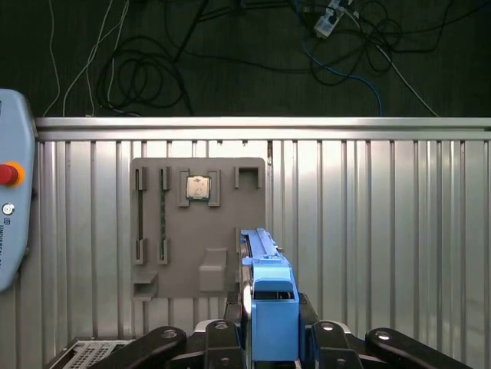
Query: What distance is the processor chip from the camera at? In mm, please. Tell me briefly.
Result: Maybe 461 millimetres.
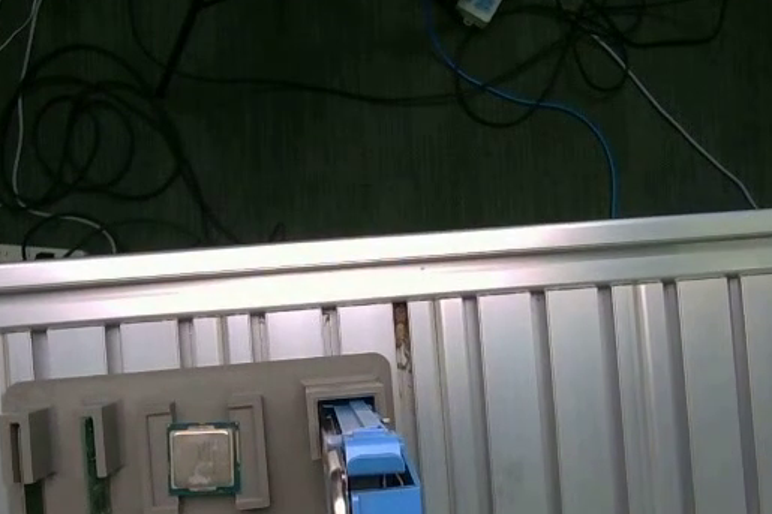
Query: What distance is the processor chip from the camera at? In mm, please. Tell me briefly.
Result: Maybe 306 millimetres.
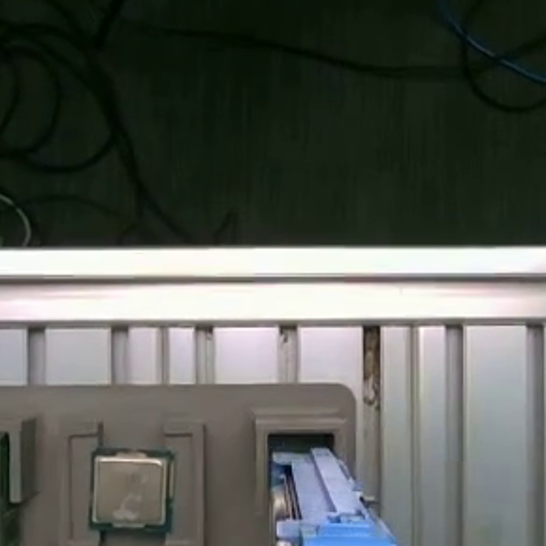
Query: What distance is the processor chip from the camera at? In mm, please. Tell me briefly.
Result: Maybe 334 millimetres.
